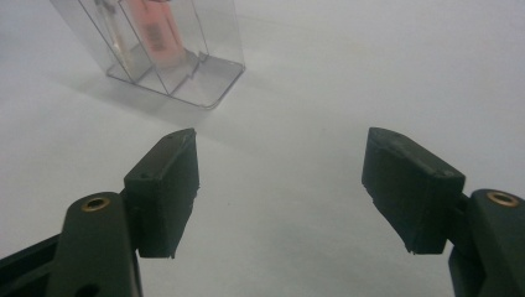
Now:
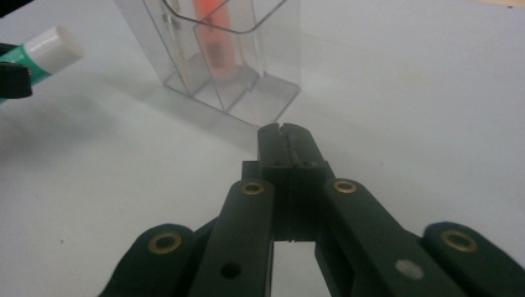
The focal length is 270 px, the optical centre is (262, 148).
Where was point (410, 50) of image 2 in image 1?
[349, 26]
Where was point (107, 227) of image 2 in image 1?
[44, 219]
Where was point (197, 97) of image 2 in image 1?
[141, 83]
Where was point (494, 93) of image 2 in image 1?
[424, 59]
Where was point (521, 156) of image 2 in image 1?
[448, 112]
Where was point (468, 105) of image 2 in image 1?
[402, 71]
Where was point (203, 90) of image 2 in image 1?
[147, 77]
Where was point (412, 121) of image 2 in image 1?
[352, 90]
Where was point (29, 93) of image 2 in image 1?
moved
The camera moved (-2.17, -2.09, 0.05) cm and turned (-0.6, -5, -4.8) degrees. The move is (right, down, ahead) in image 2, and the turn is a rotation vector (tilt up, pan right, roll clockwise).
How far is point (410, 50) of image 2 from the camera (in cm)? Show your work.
Match in image 1: (349, 26)
Lens distortion: small
Without the rotation = (349, 26) rotated by (0.6, 5, 4.8) degrees = (387, 27)
Disparity in x = 387 − 410 = -23 px
Pixels from centre = 387 − 262 = 125 px
Depth = (focal length × move right − pixels from centre × move ahead) / disparity = (270 × (-2.17) − 125 × 0.05) / (-23) = (-585.9 − 6.25) / (-23) = -592.15 / (-23) = 25.7 cm
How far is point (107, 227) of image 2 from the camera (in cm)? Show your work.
Match in image 1: (44, 219)
Lens distortion: small
Without the rotation = (44, 219) rotated by (0.6, 5, 4.8) degrees = (76, 195)
Disparity in y = 195 − 227 = -32 px
Pixels from centre = 195 − 148 = 47 px
Depth = (focal length × move down − pixels from centre × move ahead) / disparity = (270 × (-2.09) − 47 × 0.05) / (-32) = (-564.3 − 2.35) / (-32) = -566.65 / (-32) = 17.7 cm
